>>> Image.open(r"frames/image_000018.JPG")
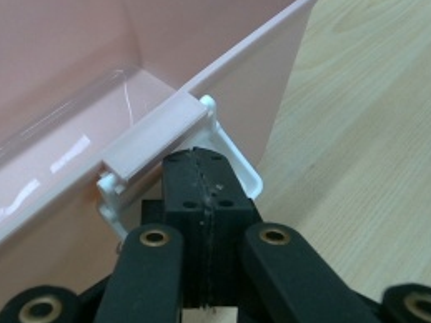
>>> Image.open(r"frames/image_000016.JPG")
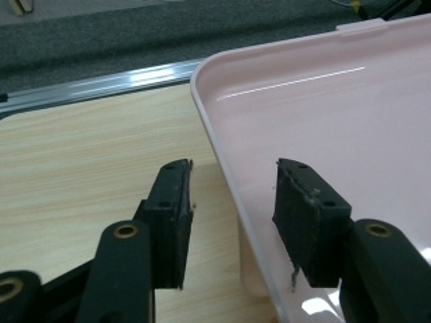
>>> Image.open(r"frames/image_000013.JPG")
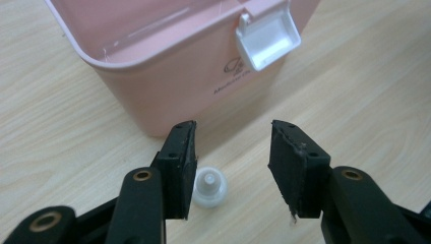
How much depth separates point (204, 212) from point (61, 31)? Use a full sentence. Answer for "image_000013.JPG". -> Point (61, 31) is more remote from the camera than point (204, 212) by 0.068m.
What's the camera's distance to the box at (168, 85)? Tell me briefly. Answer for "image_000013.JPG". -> The depth of the box at (168, 85) is 0.149m.
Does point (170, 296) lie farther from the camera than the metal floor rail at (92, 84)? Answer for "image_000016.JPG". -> no
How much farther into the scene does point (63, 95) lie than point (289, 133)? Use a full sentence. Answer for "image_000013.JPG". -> Taking point (289, 133) as the reference, point (63, 95) is farther away by 0.151m.
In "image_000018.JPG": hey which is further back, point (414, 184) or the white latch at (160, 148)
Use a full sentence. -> Ranking point (414, 184) and the white latch at (160, 148) by depth, the farther comes out as point (414, 184).
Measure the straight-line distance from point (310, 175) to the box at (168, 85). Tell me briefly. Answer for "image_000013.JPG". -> From point (310, 175) to the box at (168, 85) it is 0.108m.
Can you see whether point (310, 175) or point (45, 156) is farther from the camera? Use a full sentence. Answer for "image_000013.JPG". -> Comparing how far point (310, 175) and point (45, 156) are from the camera, the farther is point (45, 156).
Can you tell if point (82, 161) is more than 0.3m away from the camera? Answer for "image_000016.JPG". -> no
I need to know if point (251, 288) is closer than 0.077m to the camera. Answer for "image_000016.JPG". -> no
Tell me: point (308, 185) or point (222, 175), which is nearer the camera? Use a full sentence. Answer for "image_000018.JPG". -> Of the two, point (308, 185) and point (222, 175), the one nearest the camera is point (222, 175).
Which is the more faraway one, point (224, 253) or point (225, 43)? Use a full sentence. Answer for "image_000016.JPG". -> Comparing how far point (224, 253) and point (225, 43) are from the camera, the farther is point (225, 43).
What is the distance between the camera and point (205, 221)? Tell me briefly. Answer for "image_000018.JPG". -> The range from the camera to point (205, 221) is 0.074m.
